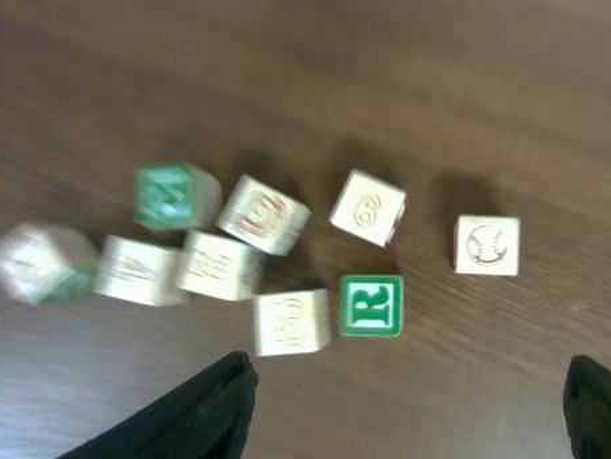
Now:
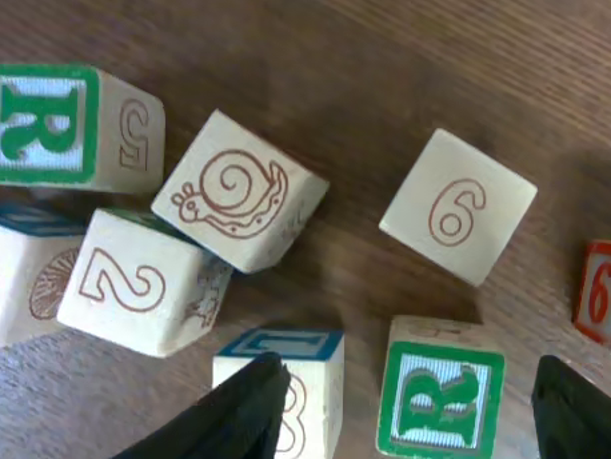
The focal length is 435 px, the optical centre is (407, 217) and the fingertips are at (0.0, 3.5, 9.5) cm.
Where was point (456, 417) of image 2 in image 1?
[379, 311]
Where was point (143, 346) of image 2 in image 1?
[226, 296]
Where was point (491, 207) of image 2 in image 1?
[384, 206]
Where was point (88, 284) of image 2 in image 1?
[195, 268]
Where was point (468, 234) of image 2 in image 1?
[375, 220]
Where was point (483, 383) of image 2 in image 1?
[391, 293]
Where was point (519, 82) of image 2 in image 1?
[405, 143]
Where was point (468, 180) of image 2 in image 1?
[371, 194]
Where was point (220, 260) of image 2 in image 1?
[257, 249]
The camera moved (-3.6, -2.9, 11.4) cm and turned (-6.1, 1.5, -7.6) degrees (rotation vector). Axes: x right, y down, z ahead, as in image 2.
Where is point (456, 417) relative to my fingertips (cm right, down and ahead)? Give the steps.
In image 1: (379, 311)
Lens distortion: small
Without the rotation = (379, 311) rotated by (6.1, -1.5, 7.6) degrees = (359, 259)
Parallax in y = 259 - 417 = -158 px
Pixels from centre = 259 - 217 = 42 px
Depth = (focal length * move down - pixels from centre * move ahead) / parallax = (435 * (-2.9) - 42 * 11.4) / (-158) = (-1261.5 - 478.8) / (-158) = -1740.3 / (-158) = 11.0 cm
Right of the camera = (x - centre x) * depth / focal length = (456 - 407) * 11.0 / 435 = 1.2 cm
Down from the camera = (y - centre y) * depth / focal length = (417 - 217) * 11.0 / 435 = 5.1 cm
From the fingertips = (right, down, depth) - fingertips = (1.2, 5.1, 11.0) - (0.0, 3.5, 9.5) = (1.2, 1.6, 1.5) cm
Is that point where the fingertips would close? no
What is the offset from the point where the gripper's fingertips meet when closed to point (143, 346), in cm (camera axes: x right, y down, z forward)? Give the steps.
In image 1: (226, 296)
Lens distortion: small
Without the rotation = (226, 296) rotated by (6.1, -1.5, 7.6) degrees = (209, 224)
Parallax in y = 224 - 346 = -122 px
Pixels from centre = 224 - 217 = 7 px
Depth = (focal length * move down - pixels from centre * move ahead) / parallax = (435 * (-2.9) - 7 * 11.4) / (-122) = (-1261.5 - 79.8) / (-122) = -1341.3 / (-122) = 11.0 cm
Right of the camera = (x - centre x) * depth / focal length = (143 - 407) * 11.0 / 435 = -6.7 cm
Down from the camera = (y - centre y) * depth / focal length = (346 - 217) * 11.0 / 435 = 3.3 cm
From the fingertips = (right, down, depth) - fingertips = (-6.7, 3.3, 11.0) - (0.0, 3.5, 9.5) = (-6.7, -0.2, 1.5) cm
Is that point where the fingertips would close? no
